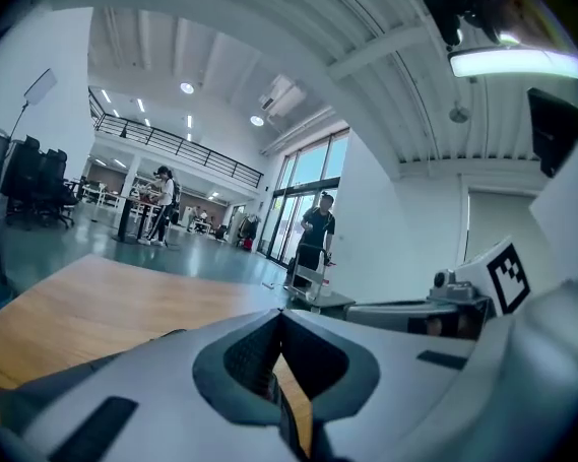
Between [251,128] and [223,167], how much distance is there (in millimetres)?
2160

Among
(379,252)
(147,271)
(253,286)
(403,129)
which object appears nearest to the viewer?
(147,271)

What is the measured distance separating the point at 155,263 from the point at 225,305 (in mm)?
2000

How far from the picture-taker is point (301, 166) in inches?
207.11

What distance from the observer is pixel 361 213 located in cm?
277.8

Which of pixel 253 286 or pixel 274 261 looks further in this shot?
pixel 274 261

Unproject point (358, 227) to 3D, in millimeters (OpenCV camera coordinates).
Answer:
(1295, -59, 2754)

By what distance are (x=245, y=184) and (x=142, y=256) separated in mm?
5134

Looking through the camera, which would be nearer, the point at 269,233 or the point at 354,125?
the point at 354,125

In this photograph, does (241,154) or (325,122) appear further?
(241,154)

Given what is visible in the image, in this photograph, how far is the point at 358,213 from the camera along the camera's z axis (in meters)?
2.82

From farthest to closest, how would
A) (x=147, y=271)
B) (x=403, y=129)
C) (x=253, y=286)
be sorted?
(x=403, y=129)
(x=253, y=286)
(x=147, y=271)

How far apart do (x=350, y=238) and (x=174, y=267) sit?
3074 mm

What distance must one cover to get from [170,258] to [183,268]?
464 mm

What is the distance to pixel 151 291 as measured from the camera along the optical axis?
47.8 cm

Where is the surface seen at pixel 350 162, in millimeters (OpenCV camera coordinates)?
(1427, -1556, 3239)

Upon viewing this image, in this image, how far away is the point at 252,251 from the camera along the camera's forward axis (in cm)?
583.1

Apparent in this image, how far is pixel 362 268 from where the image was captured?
2.48m

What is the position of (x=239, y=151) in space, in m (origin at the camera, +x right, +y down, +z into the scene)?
(-2.129, -3.477, 6.037)

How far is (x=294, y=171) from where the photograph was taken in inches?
212.20

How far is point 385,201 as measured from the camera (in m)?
2.45

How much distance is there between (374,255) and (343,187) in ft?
5.36

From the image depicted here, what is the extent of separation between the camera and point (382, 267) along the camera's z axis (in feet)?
7.27
